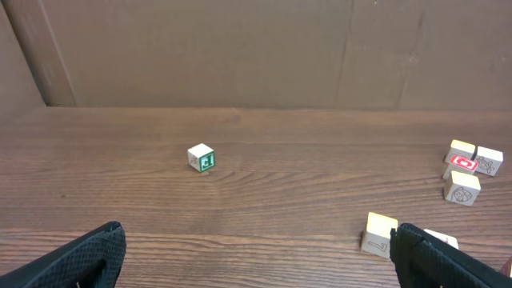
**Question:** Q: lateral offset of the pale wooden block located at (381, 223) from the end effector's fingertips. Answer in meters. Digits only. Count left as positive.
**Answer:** -0.133

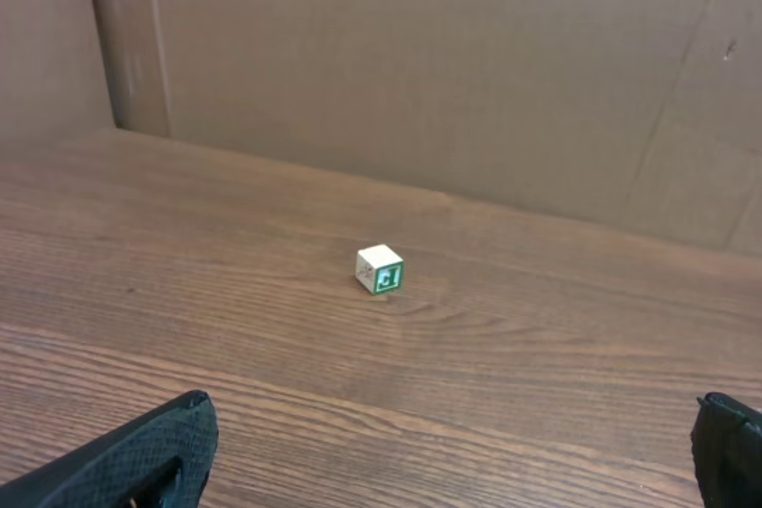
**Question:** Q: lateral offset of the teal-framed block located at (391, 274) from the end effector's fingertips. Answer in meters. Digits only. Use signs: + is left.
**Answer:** 0.050

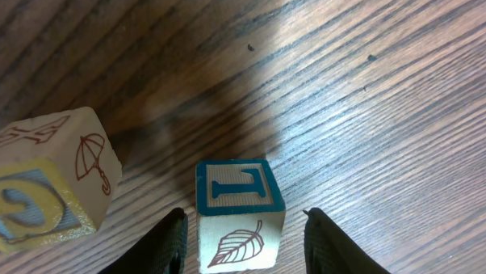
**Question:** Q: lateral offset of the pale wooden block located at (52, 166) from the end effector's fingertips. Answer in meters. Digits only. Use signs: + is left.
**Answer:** 0.047

